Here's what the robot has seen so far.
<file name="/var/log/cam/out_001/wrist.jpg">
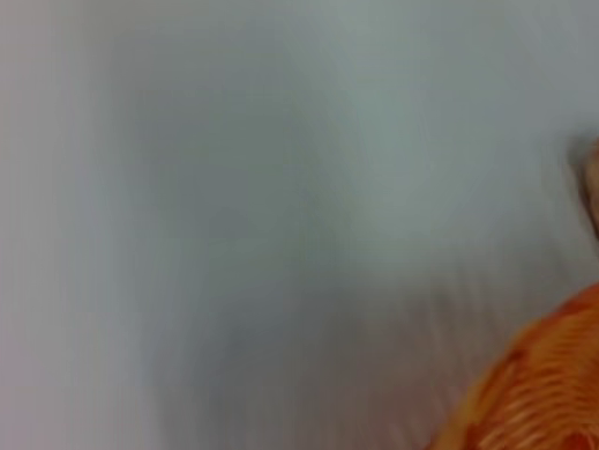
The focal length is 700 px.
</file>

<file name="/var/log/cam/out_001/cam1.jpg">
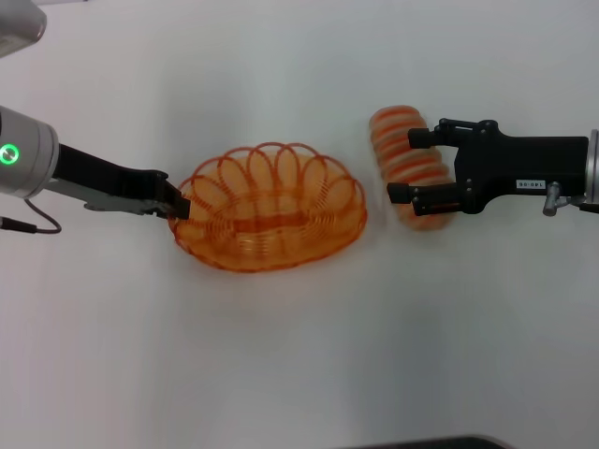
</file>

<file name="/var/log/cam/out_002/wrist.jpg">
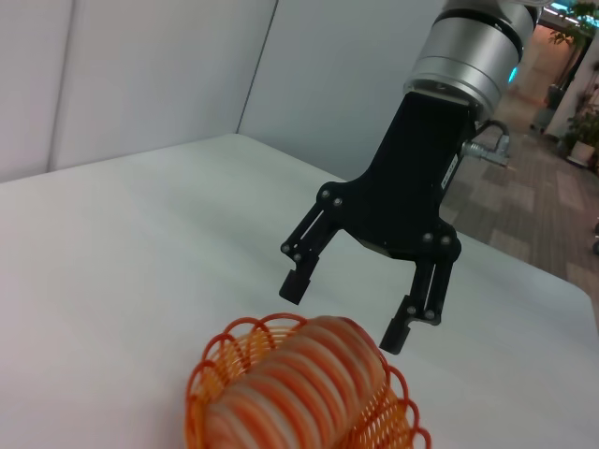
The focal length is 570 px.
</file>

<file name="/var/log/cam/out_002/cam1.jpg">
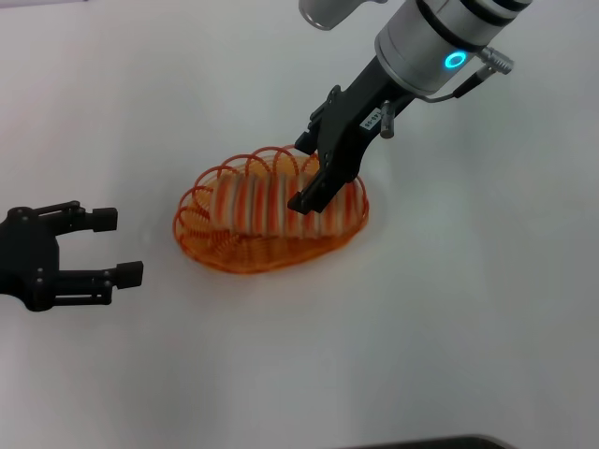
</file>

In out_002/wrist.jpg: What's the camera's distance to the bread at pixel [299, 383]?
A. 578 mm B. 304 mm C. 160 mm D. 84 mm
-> B.
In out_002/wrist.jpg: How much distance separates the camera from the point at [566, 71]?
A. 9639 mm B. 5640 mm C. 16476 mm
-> B.
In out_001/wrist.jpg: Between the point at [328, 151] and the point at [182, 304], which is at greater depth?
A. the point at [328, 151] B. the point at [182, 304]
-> A.
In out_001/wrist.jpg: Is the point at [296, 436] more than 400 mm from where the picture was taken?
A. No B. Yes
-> A.
